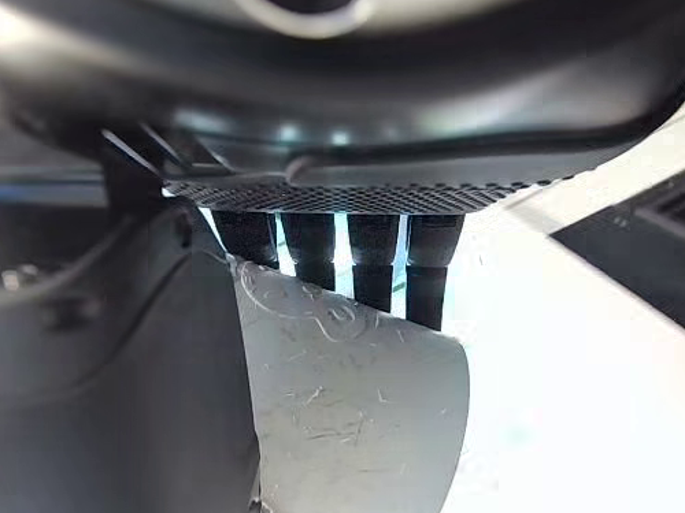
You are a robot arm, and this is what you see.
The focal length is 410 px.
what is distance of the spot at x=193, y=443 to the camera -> From the viewpoint of this photo, the spot at x=193, y=443 is 6.7 cm away.
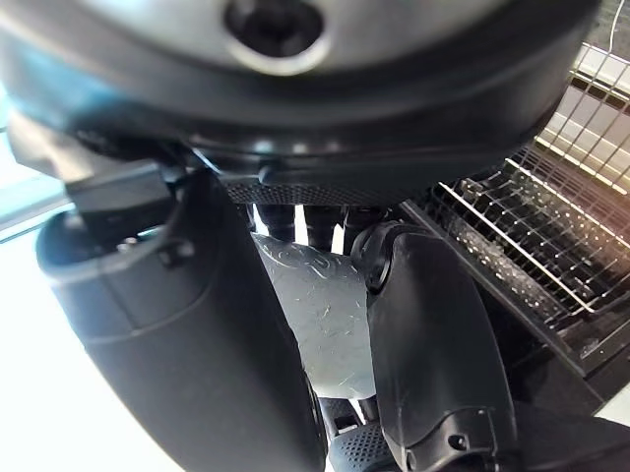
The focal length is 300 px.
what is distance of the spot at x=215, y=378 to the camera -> From the viewpoint of this photo, the spot at x=215, y=378 is 6.3 cm away.
